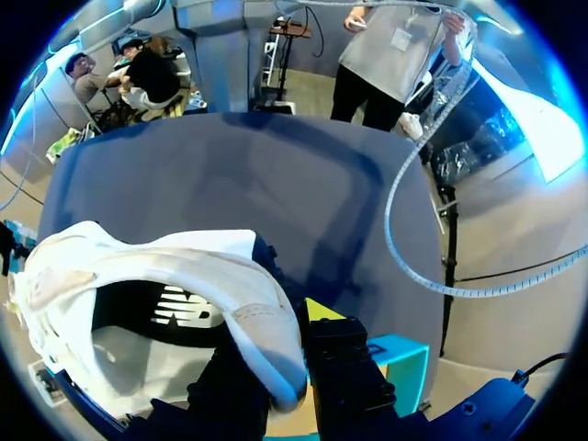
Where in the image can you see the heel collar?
(258, 322)

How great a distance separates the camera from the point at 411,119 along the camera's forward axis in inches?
65.40

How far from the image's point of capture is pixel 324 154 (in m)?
0.514

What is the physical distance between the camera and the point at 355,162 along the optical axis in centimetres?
52.3

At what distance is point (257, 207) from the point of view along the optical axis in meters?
0.441

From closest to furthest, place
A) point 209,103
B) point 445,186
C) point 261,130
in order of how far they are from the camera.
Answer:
point 261,130
point 209,103
point 445,186

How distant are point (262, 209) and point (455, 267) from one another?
186.7 cm

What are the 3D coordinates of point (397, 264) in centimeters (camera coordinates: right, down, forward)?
(27.6, 10.3, 45.2)

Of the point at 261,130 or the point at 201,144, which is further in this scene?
the point at 261,130

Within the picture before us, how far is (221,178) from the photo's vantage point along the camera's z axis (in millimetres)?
448

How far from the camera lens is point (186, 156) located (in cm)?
45.2

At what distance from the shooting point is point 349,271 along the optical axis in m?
0.429

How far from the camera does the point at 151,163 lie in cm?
43.1

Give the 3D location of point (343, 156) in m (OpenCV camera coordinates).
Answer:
(0.146, -0.197, 0.522)

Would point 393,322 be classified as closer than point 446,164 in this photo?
Yes

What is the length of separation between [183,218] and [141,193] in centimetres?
16.7

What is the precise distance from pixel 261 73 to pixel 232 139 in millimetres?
549

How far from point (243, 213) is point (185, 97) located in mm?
1948
